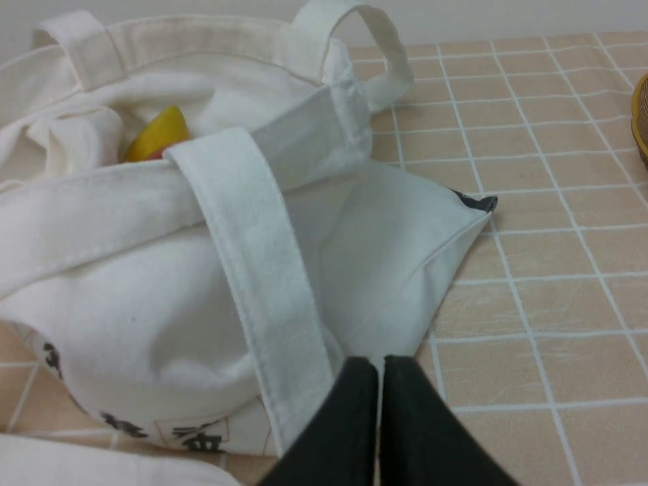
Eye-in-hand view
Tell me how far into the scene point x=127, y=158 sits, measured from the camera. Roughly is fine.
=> 32 centimetres
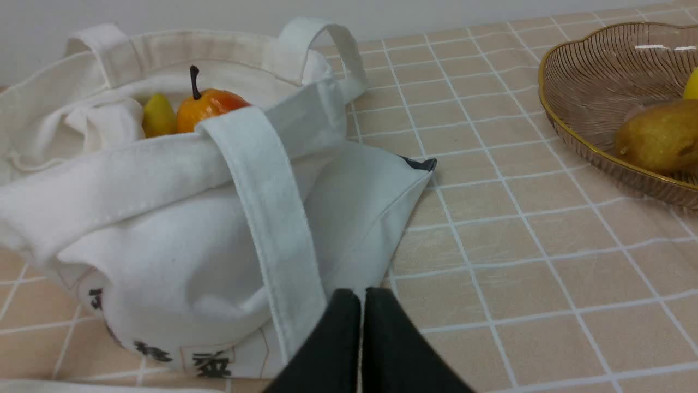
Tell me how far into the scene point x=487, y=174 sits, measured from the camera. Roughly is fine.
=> 36 centimetres
